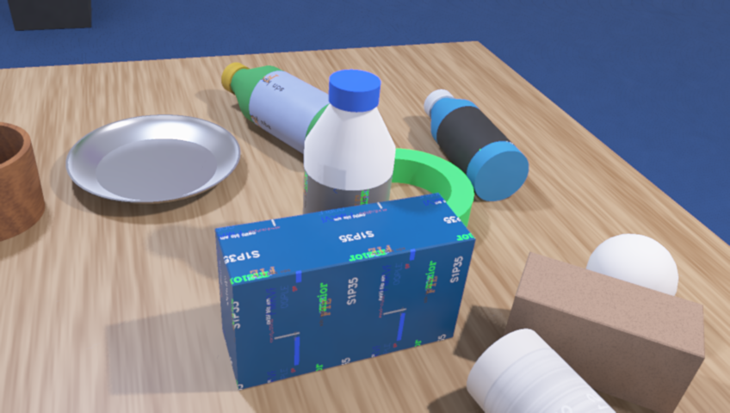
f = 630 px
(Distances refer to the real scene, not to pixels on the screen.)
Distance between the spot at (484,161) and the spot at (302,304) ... 230 mm
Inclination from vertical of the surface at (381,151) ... 28 degrees
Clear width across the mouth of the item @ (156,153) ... 133 mm
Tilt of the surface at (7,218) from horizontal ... 88 degrees
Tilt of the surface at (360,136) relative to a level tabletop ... 62 degrees
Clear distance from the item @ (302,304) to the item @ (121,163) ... 125 mm
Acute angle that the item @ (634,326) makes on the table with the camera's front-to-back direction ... 70 degrees
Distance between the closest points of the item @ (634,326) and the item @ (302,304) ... 29 mm
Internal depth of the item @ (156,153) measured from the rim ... 13 mm
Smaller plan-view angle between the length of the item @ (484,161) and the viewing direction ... 21 degrees
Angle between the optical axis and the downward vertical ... 54 degrees
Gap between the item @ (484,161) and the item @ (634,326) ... 121 mm
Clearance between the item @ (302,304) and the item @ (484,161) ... 115 mm
